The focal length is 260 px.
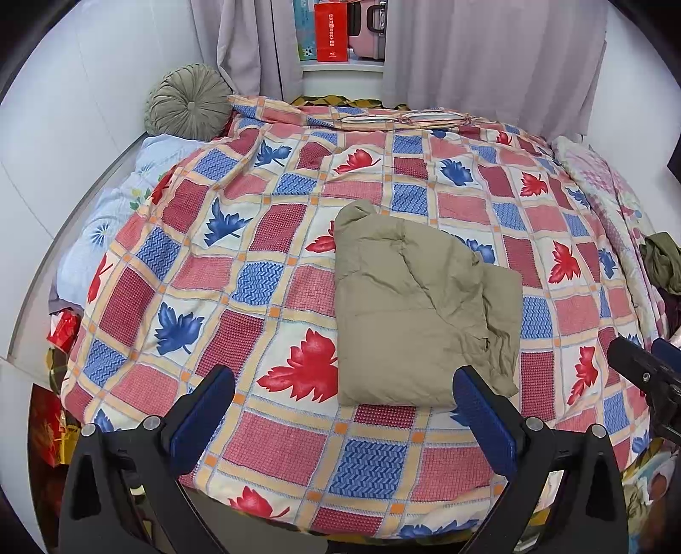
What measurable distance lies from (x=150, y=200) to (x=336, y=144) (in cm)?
55.9

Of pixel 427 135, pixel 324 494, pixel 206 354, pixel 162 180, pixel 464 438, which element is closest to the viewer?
pixel 324 494

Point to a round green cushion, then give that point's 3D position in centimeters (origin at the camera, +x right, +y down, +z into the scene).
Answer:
(189, 102), at (-56.9, -70.3, 66.1)

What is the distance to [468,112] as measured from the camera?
2.725ft

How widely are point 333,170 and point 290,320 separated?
430mm

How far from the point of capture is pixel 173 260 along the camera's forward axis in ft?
1.712

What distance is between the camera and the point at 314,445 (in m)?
0.357

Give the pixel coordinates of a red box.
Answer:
(332, 31)

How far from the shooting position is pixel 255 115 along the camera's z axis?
29.25 inches

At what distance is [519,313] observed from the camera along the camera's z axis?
1.152ft

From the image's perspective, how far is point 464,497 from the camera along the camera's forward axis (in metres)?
0.280

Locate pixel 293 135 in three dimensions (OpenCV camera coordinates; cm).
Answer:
(-15.7, -49.7, 72.3)

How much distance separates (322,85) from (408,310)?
1176 mm

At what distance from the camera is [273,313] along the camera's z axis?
1.534 feet

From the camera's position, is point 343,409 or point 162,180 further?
point 162,180

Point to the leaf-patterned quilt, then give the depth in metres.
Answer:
(264,238), 0.560 metres

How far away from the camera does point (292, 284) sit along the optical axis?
19.40 inches

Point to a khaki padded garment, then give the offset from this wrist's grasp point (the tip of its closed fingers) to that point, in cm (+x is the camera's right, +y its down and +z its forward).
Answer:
(417,307), offset (10.7, -1.2, 23.3)

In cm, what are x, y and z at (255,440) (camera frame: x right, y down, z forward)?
(-14.0, 24.0, 35.6)

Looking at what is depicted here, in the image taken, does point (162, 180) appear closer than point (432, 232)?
No

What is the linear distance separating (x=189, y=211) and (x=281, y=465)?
59.1 centimetres
